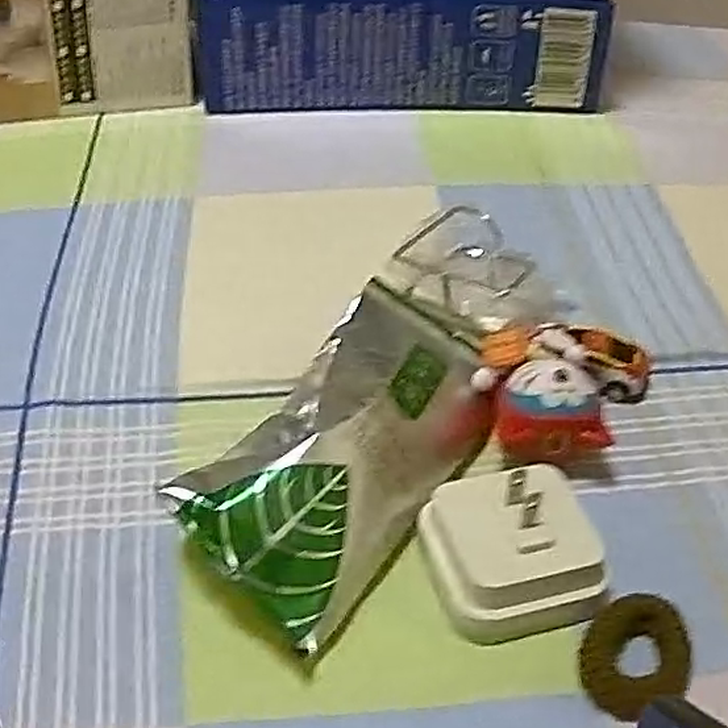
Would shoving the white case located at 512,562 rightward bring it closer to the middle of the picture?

no

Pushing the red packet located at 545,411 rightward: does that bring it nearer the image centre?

no

